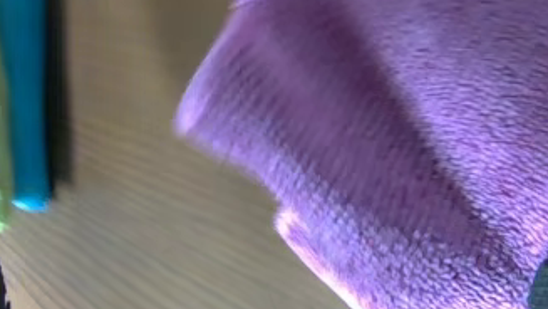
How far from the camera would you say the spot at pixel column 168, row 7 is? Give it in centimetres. 19.5 cm.
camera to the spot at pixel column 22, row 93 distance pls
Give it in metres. 0.245 m.
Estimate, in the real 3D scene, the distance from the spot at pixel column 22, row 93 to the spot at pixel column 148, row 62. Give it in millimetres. 77 mm.
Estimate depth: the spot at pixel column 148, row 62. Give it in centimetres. 20.7 cm.
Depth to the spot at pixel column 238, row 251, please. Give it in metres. 0.184 m.
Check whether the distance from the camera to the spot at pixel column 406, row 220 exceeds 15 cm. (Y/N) N.
